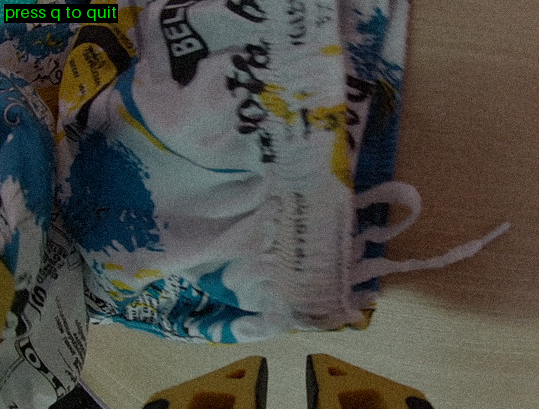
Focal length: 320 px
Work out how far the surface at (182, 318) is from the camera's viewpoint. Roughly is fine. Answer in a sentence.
Along the camera's viewing axis, the surface at (182, 318) is 127mm out.
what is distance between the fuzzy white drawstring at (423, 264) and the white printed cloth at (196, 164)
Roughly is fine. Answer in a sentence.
As the crow flies, the fuzzy white drawstring at (423, 264) to the white printed cloth at (196, 164) is 87mm.
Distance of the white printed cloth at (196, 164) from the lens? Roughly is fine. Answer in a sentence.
The camera is separated from the white printed cloth at (196, 164) by 103mm.
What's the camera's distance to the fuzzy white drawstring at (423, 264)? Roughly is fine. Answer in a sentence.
The distance between the lens and the fuzzy white drawstring at (423, 264) is 102mm.
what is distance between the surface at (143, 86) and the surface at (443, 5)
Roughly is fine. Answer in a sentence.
distance from the surface at (143, 86) to the surface at (443, 5) is roughly 118mm
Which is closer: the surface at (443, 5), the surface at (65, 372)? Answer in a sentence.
Of the surface at (443, 5) and the surface at (65, 372), the shallower in depth is the surface at (443, 5).
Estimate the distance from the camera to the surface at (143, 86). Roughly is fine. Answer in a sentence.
Measured from the camera, the surface at (143, 86) is 109mm away.
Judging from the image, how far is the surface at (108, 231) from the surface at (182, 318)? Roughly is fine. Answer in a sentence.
The distance separating the surface at (108, 231) and the surface at (182, 318) is roughly 51mm.
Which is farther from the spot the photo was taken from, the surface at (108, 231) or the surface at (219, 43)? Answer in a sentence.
Out of the surface at (108, 231) and the surface at (219, 43), the one further from the camera is the surface at (108, 231).
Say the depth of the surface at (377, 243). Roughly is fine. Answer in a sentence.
The surface at (377, 243) is at a depth of 105mm.
